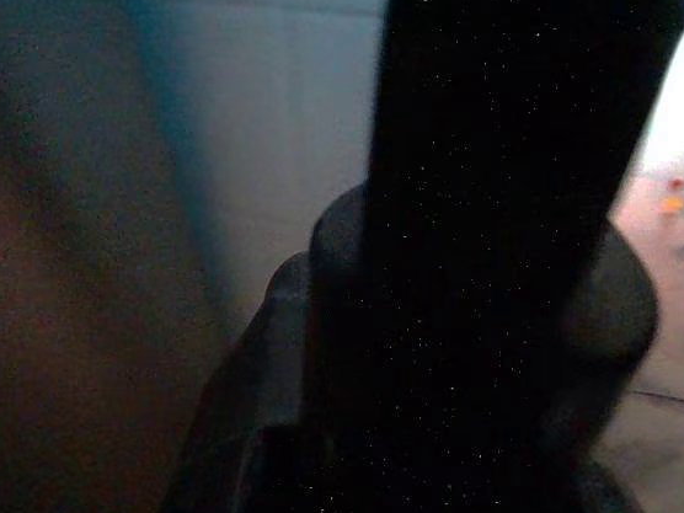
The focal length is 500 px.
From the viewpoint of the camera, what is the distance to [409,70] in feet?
0.198

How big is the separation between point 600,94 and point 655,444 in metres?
1.014

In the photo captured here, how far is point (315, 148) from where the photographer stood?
47.8 centimetres

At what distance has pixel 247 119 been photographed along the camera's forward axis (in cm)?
48.7

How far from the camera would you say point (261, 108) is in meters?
0.473

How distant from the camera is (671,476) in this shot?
831 mm

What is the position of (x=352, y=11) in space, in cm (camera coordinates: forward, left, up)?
(38.5, -0.8, 18.8)

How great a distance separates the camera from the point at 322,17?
39.6 centimetres

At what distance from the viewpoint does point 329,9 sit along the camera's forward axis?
39.1cm

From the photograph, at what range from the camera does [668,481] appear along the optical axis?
826 mm

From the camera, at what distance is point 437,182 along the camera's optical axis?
61mm

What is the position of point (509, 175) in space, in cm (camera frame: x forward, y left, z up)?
(6.0, -2.0, 1.0)

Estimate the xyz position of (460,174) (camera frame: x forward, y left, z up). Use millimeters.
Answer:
(60, -14, 10)
